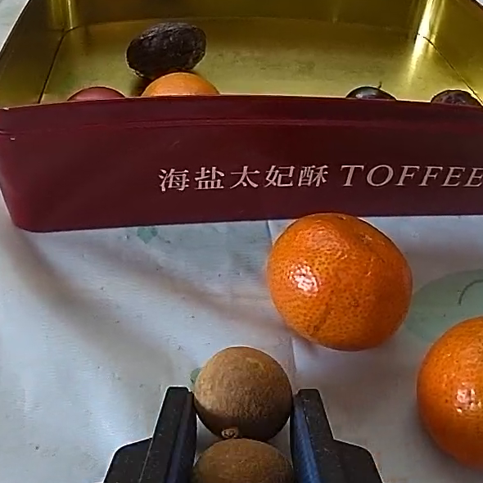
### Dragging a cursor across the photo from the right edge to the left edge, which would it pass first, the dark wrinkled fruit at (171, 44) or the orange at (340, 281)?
The orange.

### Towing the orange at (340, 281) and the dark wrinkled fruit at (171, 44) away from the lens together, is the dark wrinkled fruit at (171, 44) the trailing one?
No.

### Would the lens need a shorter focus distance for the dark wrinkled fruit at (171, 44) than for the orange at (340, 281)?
No.

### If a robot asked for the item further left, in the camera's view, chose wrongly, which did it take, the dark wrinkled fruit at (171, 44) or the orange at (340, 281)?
The orange.

